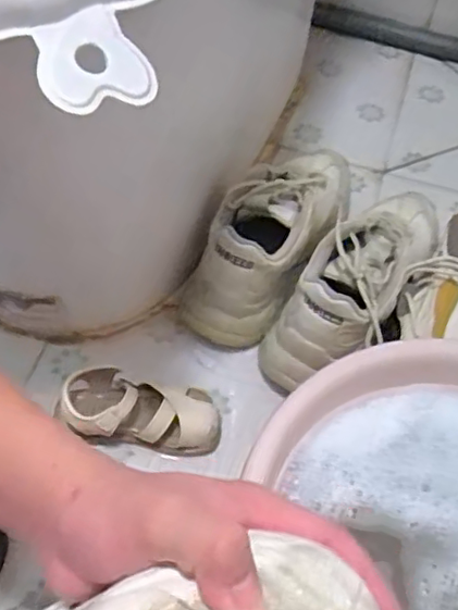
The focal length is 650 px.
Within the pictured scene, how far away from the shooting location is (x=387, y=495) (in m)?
0.499

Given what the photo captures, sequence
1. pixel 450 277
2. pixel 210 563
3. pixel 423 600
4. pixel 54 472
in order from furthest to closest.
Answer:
pixel 450 277
pixel 423 600
pixel 54 472
pixel 210 563

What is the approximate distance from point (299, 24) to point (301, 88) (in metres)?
0.239

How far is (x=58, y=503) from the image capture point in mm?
264

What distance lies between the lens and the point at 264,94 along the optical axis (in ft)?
4.493

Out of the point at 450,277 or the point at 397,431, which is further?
the point at 450,277

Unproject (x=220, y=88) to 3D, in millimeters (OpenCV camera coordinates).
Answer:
(-19, -453, 1424)

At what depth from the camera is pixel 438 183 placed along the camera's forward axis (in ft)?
2.883

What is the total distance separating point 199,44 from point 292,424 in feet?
3.359

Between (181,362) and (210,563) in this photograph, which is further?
(181,362)

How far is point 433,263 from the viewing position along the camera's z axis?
66.8 cm

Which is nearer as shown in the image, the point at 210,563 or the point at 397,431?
the point at 210,563

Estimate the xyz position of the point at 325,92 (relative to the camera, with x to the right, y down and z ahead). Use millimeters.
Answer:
(142, -308, 992)

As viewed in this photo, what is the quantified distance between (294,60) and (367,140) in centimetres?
41.7

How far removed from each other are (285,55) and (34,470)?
3.750 ft

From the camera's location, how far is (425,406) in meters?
0.550

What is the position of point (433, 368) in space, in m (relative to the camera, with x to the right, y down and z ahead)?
(0.173, 0.054, 0.550)

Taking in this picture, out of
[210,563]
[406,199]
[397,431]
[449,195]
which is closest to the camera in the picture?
[210,563]

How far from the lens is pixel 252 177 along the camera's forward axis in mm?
677

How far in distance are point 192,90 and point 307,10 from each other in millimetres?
387

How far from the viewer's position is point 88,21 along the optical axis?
346 mm

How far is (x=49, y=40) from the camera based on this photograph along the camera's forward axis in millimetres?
336

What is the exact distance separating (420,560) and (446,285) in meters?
0.287
